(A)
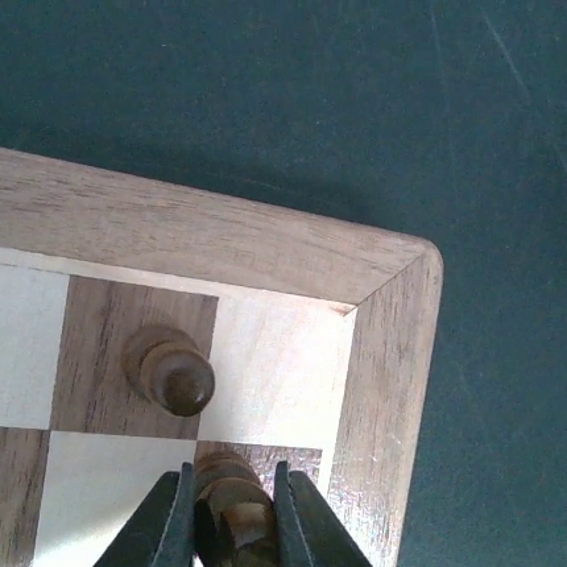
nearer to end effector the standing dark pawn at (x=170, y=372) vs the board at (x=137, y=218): The standing dark pawn
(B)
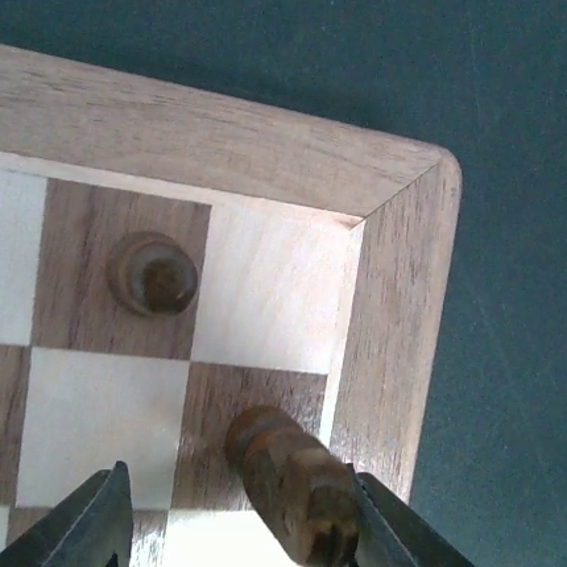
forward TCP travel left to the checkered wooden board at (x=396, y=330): 29 millimetres
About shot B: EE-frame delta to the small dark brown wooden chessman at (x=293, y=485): Right 8 millimetres; up 16 millimetres; back 14 millimetres
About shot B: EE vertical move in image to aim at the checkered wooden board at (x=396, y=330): Up
